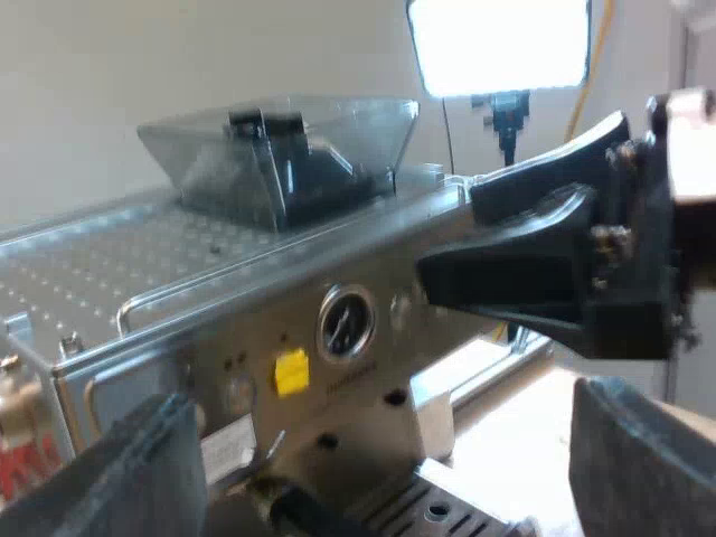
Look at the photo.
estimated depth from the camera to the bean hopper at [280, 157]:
403 mm
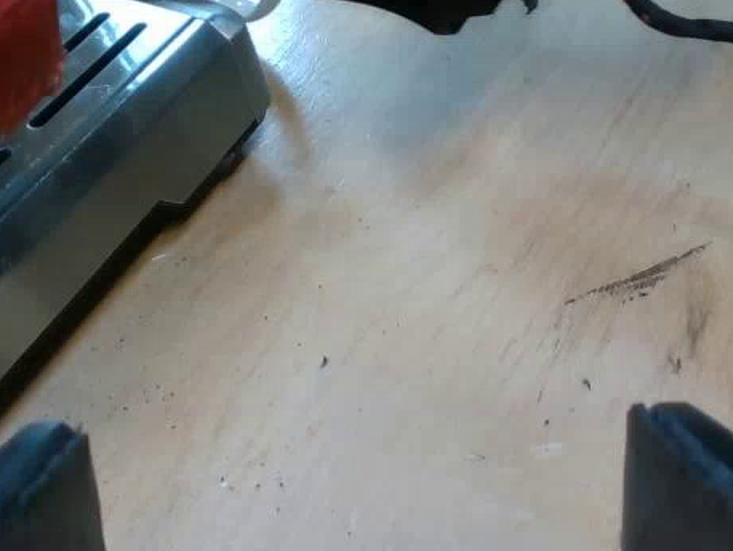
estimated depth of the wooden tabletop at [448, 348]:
324 mm
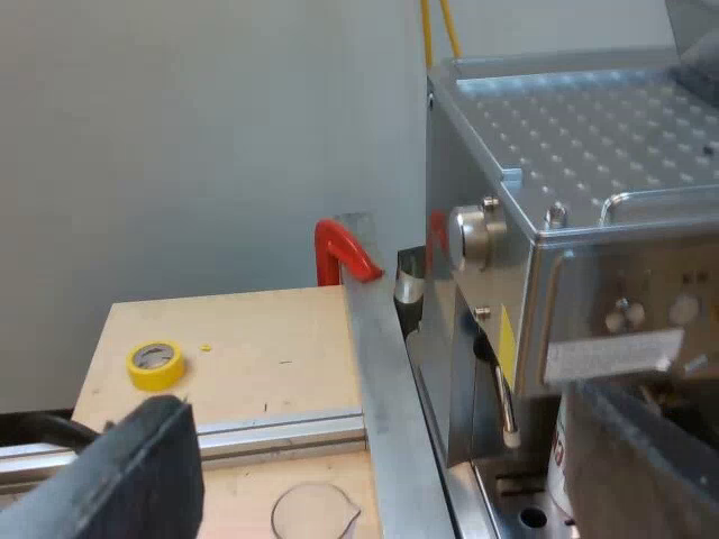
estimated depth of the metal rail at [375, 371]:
638 mm
